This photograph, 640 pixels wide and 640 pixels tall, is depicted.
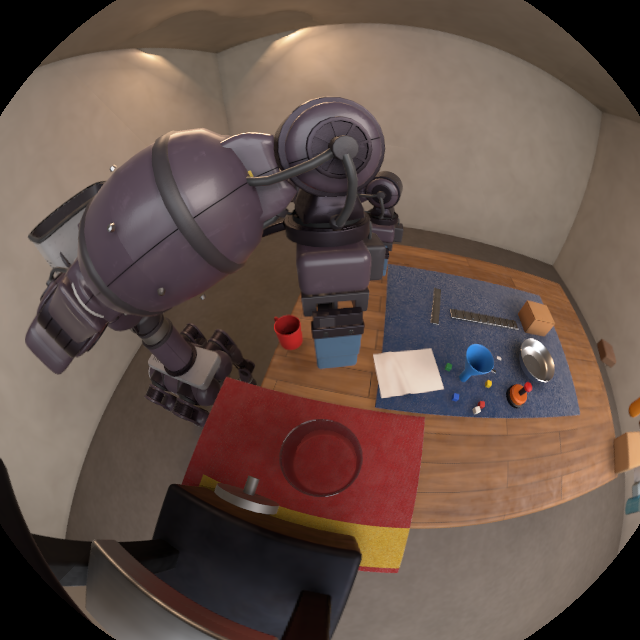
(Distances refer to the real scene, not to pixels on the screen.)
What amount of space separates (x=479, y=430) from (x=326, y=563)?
57.6cm

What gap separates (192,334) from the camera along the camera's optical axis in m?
1.158

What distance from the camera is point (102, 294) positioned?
0.331 feet

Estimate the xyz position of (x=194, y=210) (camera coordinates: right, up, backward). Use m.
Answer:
(-0.064, 0.056, -0.095)

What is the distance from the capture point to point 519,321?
30.82 inches

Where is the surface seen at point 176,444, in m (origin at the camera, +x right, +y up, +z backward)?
(-0.991, -0.859, -1.198)

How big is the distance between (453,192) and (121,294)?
3.265 metres

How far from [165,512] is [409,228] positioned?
135.64 inches

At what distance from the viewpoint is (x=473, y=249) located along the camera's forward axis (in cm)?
249.1

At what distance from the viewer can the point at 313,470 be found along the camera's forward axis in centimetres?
52.4

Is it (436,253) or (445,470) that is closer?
(445,470)

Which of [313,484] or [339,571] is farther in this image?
[313,484]

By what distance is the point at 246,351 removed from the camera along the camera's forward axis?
169.1 cm

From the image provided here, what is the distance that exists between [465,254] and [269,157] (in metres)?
3.052

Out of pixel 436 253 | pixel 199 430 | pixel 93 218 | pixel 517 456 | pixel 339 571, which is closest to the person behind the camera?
pixel 93 218

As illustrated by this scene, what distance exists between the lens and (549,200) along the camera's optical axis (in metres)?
1.680

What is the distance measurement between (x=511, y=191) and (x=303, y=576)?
3.726 meters

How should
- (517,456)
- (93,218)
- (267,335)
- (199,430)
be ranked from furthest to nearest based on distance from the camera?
(267,335)
(199,430)
(517,456)
(93,218)

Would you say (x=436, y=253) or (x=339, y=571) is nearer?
(x=339, y=571)

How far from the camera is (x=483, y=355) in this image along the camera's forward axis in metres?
0.588

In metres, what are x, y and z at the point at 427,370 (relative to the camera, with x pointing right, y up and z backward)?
(0.358, -0.168, -0.692)

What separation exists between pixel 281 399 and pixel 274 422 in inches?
3.04

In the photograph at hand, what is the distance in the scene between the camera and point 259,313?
1.944m
